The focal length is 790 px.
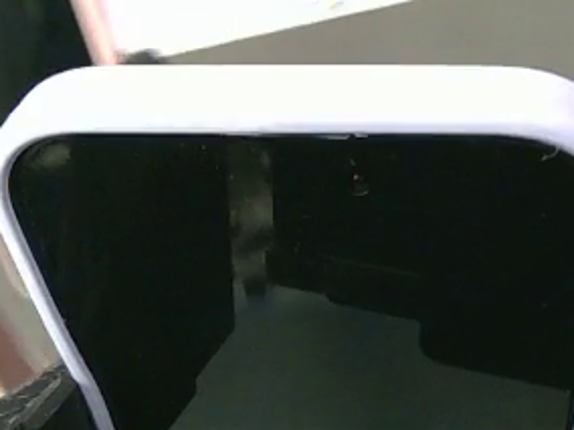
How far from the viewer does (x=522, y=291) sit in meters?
0.09

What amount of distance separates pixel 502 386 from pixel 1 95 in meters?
0.24

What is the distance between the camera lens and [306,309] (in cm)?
9.6

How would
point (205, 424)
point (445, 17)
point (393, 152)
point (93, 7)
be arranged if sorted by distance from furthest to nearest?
point (445, 17), point (93, 7), point (205, 424), point (393, 152)

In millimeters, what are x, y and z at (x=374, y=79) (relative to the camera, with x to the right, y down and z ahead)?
(9, -14, 82)

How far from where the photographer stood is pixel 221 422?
0.370 ft

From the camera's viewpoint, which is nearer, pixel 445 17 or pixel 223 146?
pixel 223 146

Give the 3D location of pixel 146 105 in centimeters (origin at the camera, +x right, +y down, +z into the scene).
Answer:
(-1.4, -1.1, 8.4)

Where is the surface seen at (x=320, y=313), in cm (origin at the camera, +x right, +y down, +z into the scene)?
(0.4, 1.2, 9.5)

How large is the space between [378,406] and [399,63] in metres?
0.43

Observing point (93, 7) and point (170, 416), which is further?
point (93, 7)

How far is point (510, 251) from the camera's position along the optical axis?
85mm

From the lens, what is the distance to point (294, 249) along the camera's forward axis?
0.09 m

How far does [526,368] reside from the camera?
0.10 metres

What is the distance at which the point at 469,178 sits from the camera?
80 millimetres

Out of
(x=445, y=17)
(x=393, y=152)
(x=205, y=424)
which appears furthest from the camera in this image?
(x=445, y=17)

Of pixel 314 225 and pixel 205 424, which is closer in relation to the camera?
pixel 314 225

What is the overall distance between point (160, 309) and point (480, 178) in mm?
44

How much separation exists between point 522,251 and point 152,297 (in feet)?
0.15

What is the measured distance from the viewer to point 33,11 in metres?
0.27

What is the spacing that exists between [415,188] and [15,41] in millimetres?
227

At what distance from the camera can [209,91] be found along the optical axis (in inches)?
3.31

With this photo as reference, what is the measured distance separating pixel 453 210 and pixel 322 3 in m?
0.50
